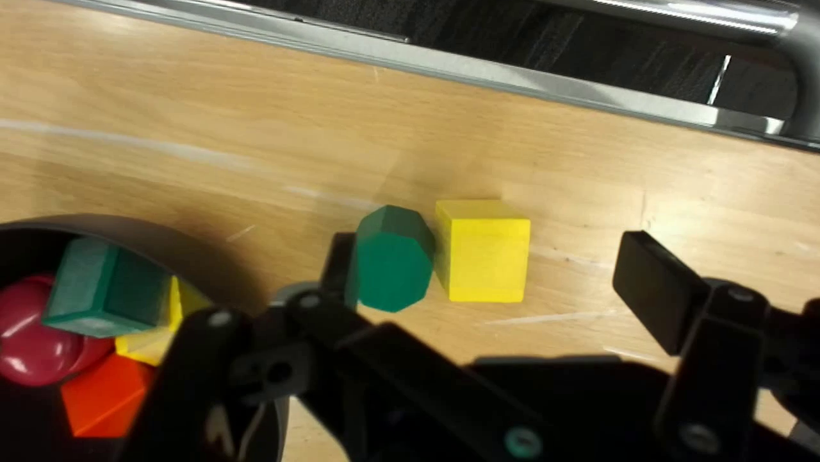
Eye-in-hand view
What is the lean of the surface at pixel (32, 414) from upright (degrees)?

20

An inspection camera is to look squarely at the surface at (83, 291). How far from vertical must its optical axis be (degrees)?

56

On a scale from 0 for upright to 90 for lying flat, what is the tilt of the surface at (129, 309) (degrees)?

7

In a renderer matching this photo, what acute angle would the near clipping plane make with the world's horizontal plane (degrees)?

21

